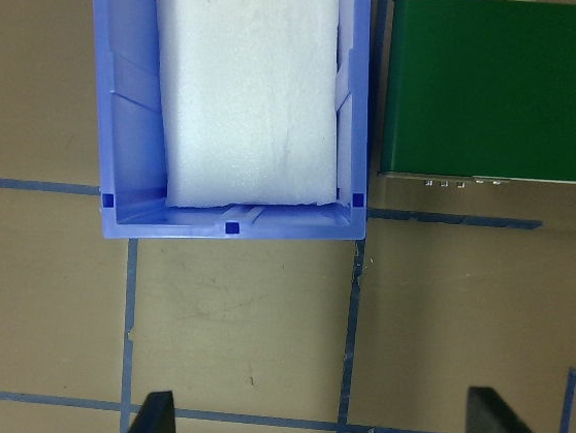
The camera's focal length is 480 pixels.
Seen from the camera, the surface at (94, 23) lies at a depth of 0.36 meters.
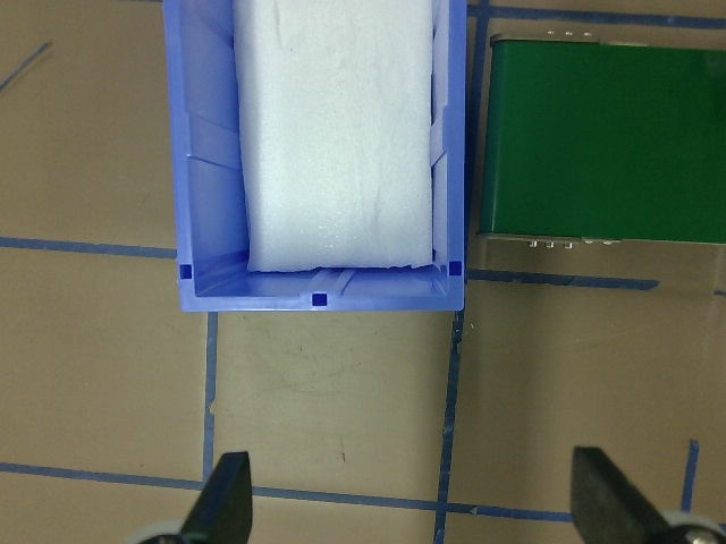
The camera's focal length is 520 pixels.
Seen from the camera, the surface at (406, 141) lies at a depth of 0.46 meters.
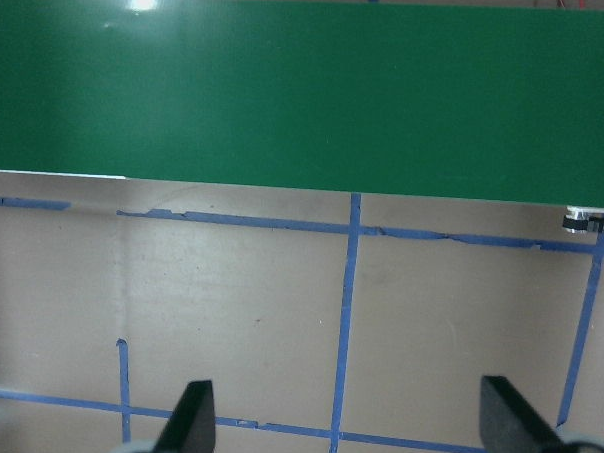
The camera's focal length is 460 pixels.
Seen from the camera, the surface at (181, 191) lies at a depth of 0.48 meters.
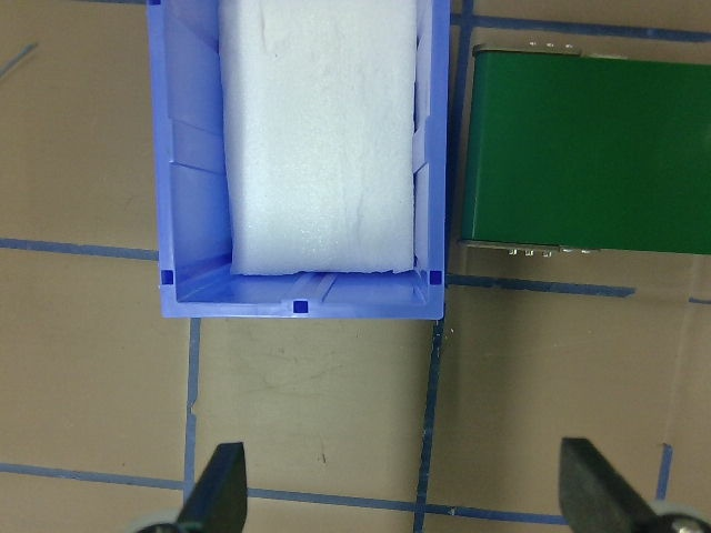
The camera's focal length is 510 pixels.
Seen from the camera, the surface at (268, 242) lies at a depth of 0.46 meters.
